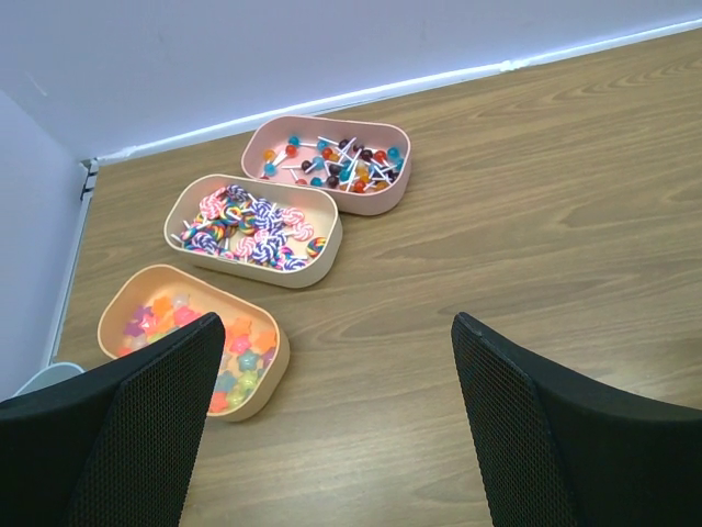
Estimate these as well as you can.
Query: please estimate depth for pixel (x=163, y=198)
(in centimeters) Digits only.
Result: 54.7
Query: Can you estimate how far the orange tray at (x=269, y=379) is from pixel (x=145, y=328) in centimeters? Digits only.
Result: 16.1
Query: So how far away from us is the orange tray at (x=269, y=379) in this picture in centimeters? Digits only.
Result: 37.4
